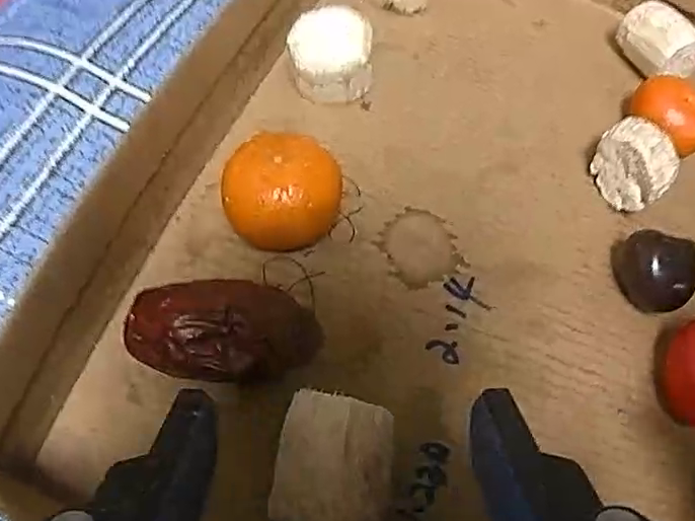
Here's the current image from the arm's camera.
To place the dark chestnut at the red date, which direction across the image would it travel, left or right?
Left.
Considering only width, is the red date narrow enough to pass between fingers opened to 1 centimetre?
No.
